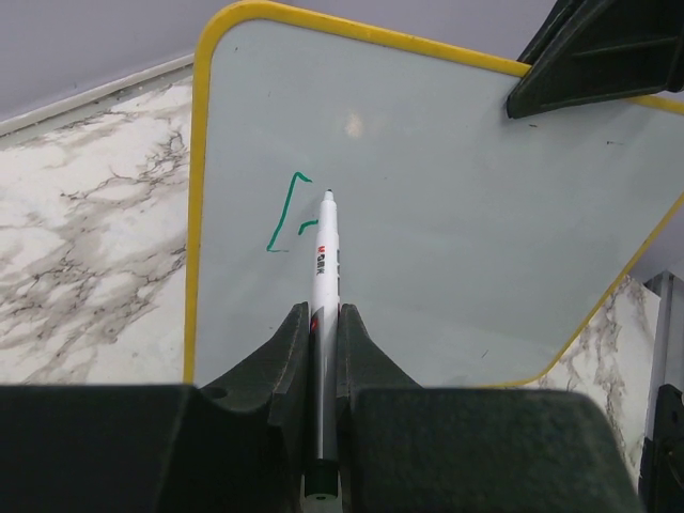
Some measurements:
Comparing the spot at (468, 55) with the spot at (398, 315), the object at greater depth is the spot at (398, 315).
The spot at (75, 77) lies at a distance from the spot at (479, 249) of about 490 mm.
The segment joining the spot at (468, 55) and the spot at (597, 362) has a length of 451 mm.
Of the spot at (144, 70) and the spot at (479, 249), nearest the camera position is the spot at (479, 249).
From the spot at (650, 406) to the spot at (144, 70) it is 749 mm.
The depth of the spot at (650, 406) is 488 mm.
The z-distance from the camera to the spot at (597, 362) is 500 mm.
